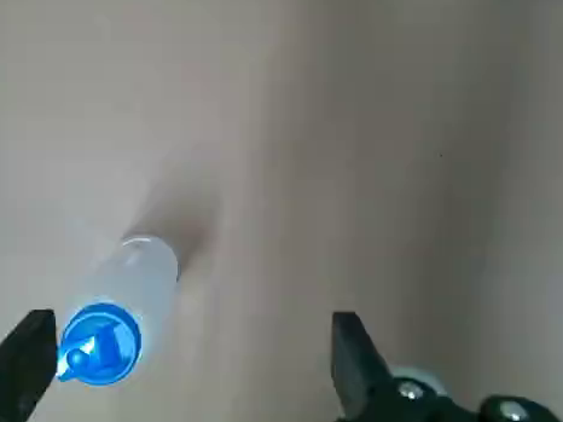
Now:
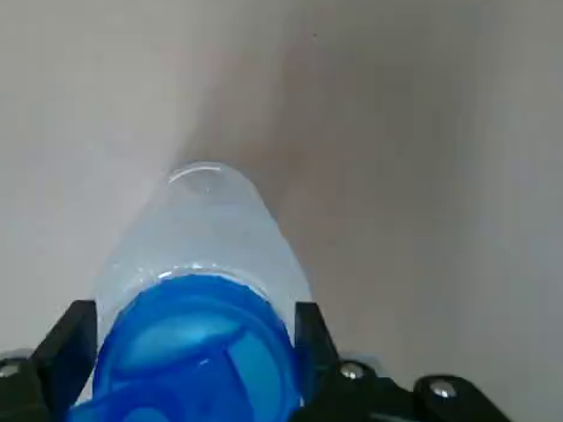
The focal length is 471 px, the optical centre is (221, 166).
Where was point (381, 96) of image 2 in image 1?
[252, 195]
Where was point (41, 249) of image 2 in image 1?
[42, 285]
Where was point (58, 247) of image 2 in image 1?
[52, 283]
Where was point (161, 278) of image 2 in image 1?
[98, 302]
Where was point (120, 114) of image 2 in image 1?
[94, 203]
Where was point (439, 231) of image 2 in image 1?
[289, 279]
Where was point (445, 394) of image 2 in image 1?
on the gripper
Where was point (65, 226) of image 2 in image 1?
[58, 271]
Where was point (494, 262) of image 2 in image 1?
[324, 299]
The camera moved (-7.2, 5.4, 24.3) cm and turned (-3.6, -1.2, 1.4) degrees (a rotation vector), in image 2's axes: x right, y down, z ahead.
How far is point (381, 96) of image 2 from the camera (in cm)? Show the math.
In image 1: (252, 195)
Lens distortion: small
Without the rotation = (252, 195) rotated by (3.6, 1.2, -1.4) degrees = (262, 165)
Shift in x = 262 - 381 = -119 px
Pixels from centre = 262 - 221 = 41 px
Depth = (focal length × move right - pixels from centre × move ahead) / shift = (471 × (-7.2) - 41 × 24.3) / (-119) = (-3391.2 - 996.3) / (-119) = -4387.5 / (-119) = 36.9 cm
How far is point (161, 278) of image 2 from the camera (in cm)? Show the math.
In image 1: (98, 302)
Lens distortion: small
Without the rotation = (98, 302) rotated by (3.6, 1.2, -1.4) degrees = (113, 273)
Shift in x = 113 - 161 = -48 px
Pixels from centre = 113 - 221 = -108 px
Depth = (focal length × move right - pixels from centre × move ahead) / shift = (471 × (-7.2) - (-108) × 24.3) / (-48) = (-3391.2 - (-2624.4)) / (-48) = -766.8 / (-48) = 16.0 cm
